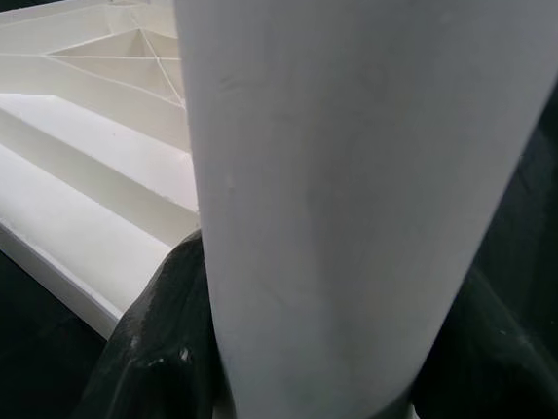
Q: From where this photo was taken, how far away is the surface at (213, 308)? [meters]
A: 0.061
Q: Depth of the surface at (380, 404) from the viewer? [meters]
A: 0.061
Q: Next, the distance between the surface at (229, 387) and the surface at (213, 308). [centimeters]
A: 1.4
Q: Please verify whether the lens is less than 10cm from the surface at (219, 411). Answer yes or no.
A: yes
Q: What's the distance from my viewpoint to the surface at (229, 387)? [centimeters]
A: 6.4
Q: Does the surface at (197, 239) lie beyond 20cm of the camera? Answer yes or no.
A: no
